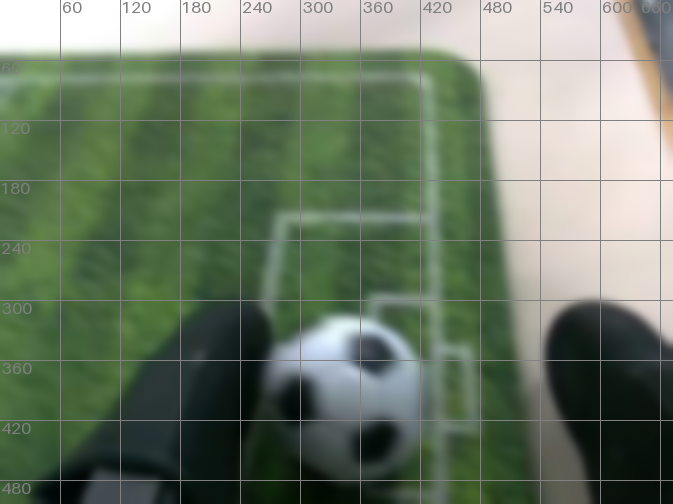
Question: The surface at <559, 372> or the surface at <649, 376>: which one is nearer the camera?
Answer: surface at <649, 376>

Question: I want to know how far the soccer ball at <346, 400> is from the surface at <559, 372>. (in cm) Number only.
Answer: 3.4

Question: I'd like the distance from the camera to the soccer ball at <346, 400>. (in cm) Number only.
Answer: 8.4

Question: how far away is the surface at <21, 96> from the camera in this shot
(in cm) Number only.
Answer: 16.3

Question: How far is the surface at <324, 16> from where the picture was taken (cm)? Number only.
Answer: 18.2

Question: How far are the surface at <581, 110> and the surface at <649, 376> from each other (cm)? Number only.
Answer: 9.6

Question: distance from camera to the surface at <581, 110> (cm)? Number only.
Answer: 15.4

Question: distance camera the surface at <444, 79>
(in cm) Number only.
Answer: 15.9

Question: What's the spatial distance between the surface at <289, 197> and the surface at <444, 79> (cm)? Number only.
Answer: 5.0

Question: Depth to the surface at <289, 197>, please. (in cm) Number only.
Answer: 13.6

